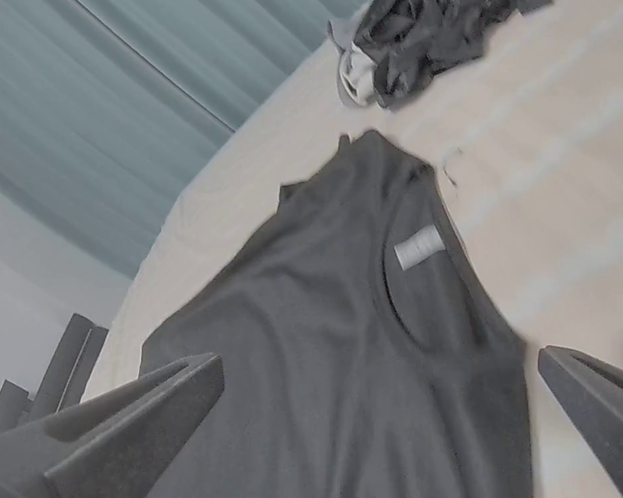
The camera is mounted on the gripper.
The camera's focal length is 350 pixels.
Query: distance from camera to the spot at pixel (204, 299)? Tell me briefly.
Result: Looks like 52.5 cm.
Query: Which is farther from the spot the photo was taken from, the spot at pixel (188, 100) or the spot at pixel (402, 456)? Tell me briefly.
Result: The spot at pixel (188, 100) is farther.
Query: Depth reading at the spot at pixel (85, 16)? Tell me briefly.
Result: The depth is 134.2 cm.
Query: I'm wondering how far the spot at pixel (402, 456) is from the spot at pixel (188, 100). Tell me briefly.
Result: Close to 185.4 cm.
